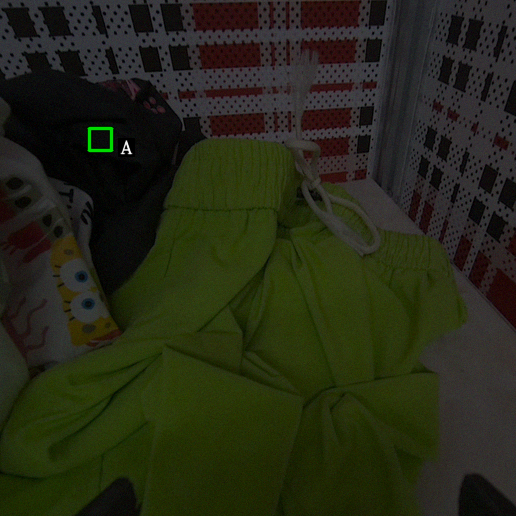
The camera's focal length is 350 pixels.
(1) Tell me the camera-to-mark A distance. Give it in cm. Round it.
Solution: ~22 cm.
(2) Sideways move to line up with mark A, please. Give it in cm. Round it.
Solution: Left by 13 cm.
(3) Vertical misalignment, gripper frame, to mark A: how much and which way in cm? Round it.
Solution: Up by 7 cm.
